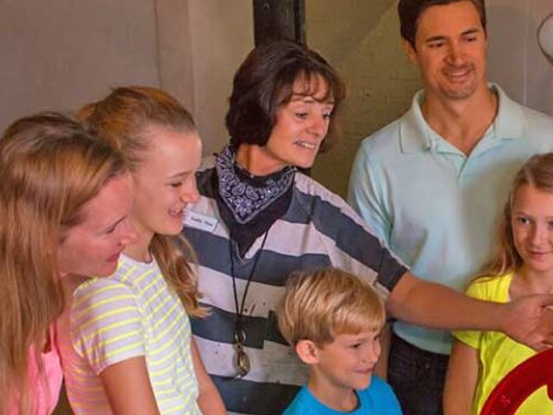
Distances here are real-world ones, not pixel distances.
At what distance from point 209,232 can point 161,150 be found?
1.04ft

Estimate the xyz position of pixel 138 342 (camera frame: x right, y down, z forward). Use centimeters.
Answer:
(-21, 21, 143)

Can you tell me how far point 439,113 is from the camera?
2114 millimetres

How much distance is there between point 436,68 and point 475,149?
200mm

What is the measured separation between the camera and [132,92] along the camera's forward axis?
165 centimetres

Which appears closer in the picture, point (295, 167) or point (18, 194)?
point (18, 194)

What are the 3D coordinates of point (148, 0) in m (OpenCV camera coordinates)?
(-0.45, -0.72, 3.28)

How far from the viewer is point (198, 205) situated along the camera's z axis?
6.12 feet

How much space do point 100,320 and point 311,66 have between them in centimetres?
67

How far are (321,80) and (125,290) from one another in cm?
60

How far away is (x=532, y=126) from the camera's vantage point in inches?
81.2

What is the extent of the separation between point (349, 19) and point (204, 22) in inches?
41.1

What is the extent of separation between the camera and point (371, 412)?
6.02 ft

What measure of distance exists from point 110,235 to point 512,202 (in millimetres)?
897

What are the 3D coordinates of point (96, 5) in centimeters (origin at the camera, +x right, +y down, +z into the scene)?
(-65, -73, 340)

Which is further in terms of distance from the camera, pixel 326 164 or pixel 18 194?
pixel 326 164

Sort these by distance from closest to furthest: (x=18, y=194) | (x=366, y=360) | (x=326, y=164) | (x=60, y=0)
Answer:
(x=18, y=194), (x=366, y=360), (x=60, y=0), (x=326, y=164)

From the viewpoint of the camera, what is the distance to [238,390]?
6.17ft

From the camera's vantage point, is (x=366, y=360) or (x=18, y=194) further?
(x=366, y=360)

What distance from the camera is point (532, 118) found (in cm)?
208

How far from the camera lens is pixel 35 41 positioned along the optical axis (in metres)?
3.58

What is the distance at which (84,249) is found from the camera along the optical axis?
4.57 feet

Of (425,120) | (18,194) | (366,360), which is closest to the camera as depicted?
(18,194)
